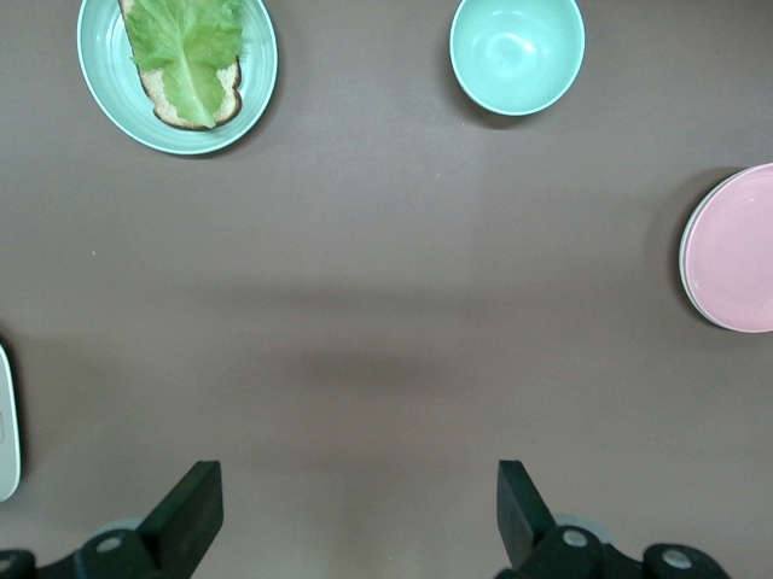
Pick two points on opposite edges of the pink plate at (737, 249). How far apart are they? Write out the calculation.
Physical size ≈ 17.5 cm
Edges: (725, 180), (725, 327)
Size in the image = 327 − 180 = 147 px
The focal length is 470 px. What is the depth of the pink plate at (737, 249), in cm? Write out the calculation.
Distance = focal length × physical size / size in the image = 470 × 17.5 / 147 = 56.0 cm
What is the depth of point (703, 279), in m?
0.554
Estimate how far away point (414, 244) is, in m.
0.543
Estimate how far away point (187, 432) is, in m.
0.581
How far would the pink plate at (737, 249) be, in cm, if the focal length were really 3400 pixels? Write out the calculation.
Distance = focal length × physical size / size in the image = 3400 × 17.5 / 147 = 404.8 cm
